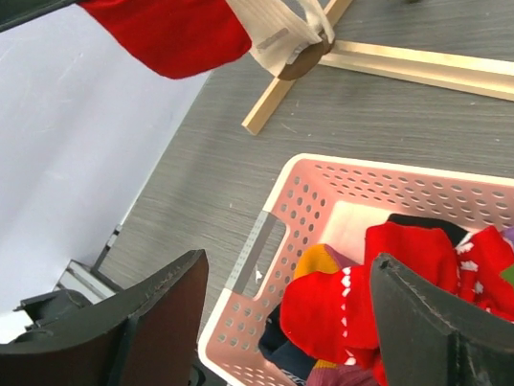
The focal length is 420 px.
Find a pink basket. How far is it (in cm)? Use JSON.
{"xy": [336, 194], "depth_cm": 43.9}
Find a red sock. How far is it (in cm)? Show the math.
Position in the image: (167, 17)
Edges: (104, 27), (241, 27)
Span in the image = 241 - 104 = 137 px
Real span ≈ 9.4 cm
Distance from the camera = focal length * real span / span in the image = 420 * 9.4 / 137 = 28.8 cm
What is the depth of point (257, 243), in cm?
38.2
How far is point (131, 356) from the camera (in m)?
0.08
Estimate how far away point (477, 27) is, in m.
0.46
